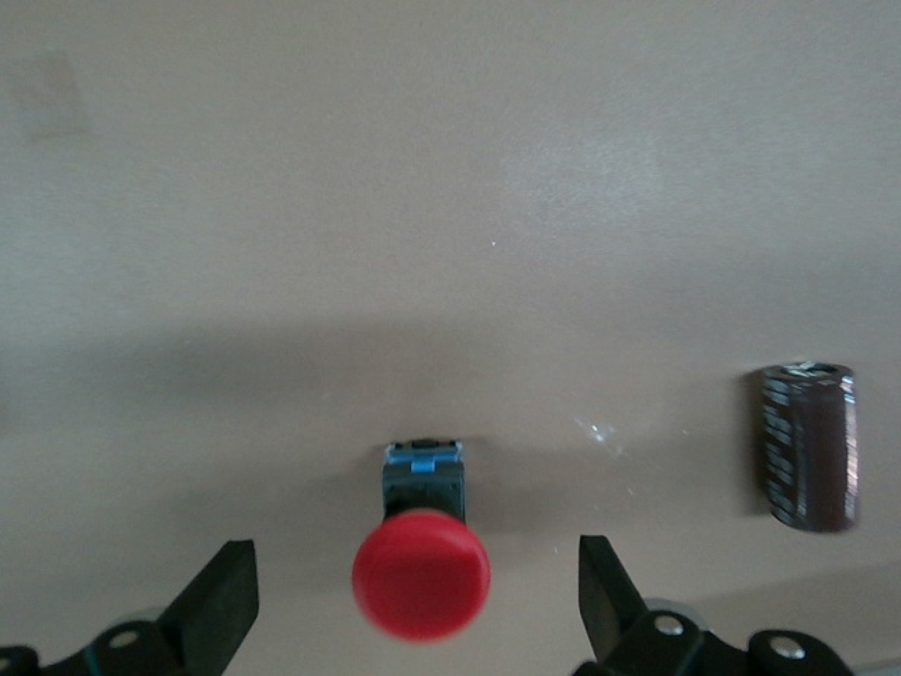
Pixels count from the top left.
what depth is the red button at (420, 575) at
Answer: Approx. 150 millimeters
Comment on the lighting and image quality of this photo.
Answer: The lighting is dim and uneven, with soft shadows on the surface and a slightly grainy, soft image.
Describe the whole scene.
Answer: A plain greyish-beige surface holds a red, round-topped push button with a black and blue base near the bottom center, and a dark brown cylinder with pale printing on the right. Two black gripper fingers reach in from the bottom left and bottom right. The rest of the surface is mostly bare, with some soft shadows and faint marks.
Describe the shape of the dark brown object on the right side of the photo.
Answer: It is a cylinder standing out lengthwise in the view, with a round end at the top.
